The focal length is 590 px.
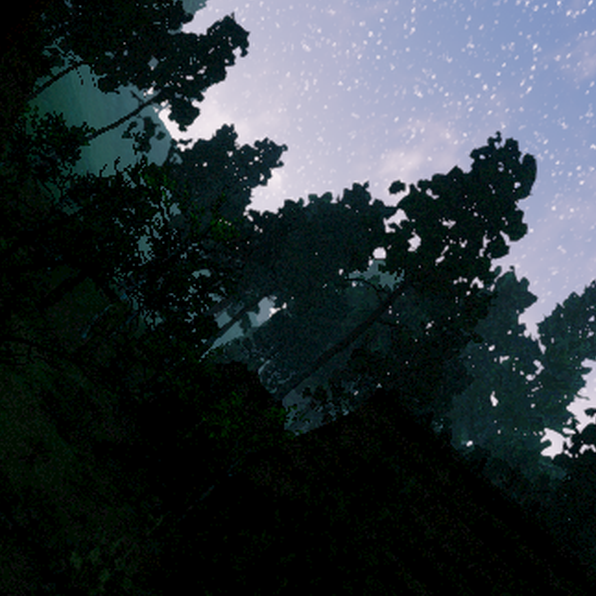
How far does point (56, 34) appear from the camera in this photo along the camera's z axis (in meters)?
54.9

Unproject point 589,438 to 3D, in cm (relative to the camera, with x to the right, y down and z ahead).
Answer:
(3358, 1531, 7349)

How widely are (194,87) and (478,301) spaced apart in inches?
1636

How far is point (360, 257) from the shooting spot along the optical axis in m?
71.6

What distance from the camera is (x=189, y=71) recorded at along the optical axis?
6609 cm

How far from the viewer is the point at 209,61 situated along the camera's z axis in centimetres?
6643

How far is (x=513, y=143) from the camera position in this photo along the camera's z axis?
76.2 m

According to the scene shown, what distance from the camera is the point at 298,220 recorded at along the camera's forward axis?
76004 millimetres

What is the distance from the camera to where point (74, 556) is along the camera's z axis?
39.1ft

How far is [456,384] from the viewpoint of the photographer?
262 ft

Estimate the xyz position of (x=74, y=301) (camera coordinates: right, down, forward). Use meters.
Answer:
(-19.64, 0.02, 52.27)

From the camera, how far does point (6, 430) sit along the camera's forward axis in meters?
14.7

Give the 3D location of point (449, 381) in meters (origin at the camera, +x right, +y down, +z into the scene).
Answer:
(18.97, 9.66, 78.01)
